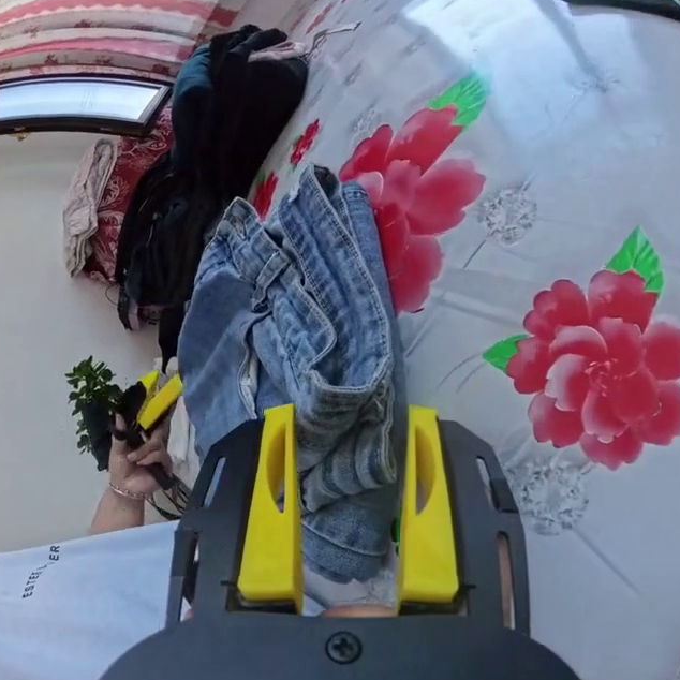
Looking through the camera, pixel (x=145, y=220) is about 710 millimeters away.
The range from the camera to pixel (x=167, y=637) is 31 millimeters.
Pixel (x=515, y=250) is at a depth of 156 millimeters.
